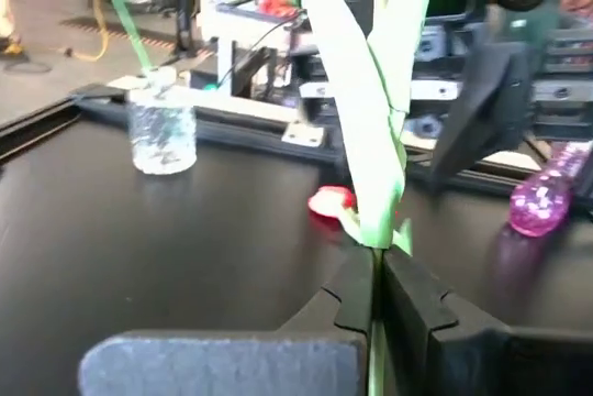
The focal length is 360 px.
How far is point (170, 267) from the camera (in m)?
0.289
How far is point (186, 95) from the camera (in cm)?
38.7
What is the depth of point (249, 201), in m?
0.386
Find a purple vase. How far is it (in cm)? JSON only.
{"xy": [541, 197], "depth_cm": 41.3}
